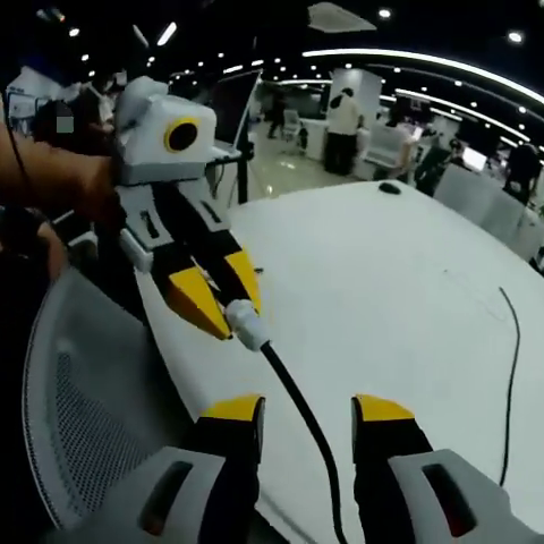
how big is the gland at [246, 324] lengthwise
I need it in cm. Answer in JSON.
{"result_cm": 3.3}

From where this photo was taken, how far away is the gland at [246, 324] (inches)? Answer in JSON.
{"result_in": 5.4}

